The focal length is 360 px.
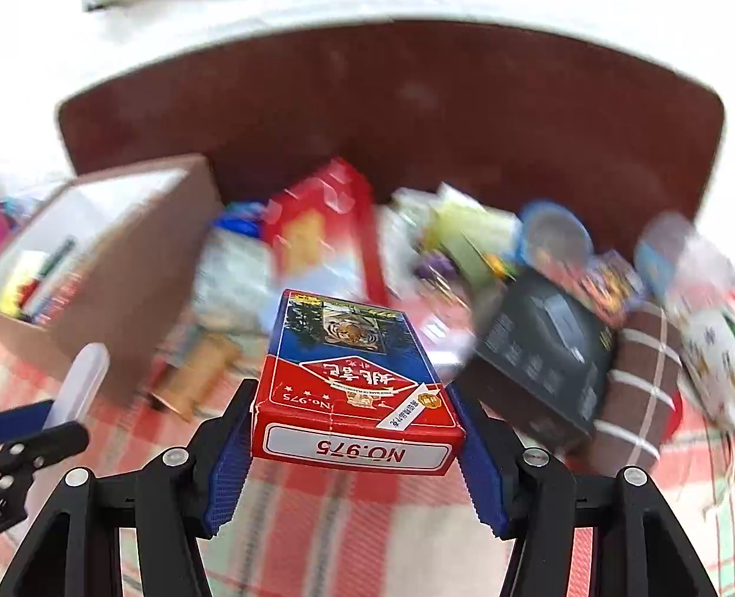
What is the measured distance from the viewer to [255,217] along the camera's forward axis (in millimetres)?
366

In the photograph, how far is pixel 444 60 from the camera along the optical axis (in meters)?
0.25

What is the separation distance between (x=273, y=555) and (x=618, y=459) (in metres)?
0.23

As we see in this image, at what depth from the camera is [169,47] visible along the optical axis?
0.936 feet

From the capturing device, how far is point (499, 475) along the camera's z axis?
0.231 ft

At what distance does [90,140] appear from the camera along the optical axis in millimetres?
360

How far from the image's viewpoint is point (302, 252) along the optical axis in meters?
0.29

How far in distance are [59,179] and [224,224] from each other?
40.5cm

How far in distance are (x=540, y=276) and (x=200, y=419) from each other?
0.959ft

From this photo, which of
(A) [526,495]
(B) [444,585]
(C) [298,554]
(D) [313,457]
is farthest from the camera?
(C) [298,554]

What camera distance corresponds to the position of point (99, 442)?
24.1 centimetres

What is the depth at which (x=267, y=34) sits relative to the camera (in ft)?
0.85

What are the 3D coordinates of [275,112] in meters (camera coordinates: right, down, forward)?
(-0.089, -0.182, 0.313)

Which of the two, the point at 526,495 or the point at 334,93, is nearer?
the point at 526,495

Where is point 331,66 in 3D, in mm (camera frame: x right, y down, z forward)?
(-31, -207, 274)

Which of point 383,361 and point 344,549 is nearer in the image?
point 383,361

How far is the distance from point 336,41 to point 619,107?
26.3 cm

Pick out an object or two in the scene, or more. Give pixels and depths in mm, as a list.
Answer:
- black box (546, 356): 215 mm
- brown striped pouch (640, 391): 188 mm
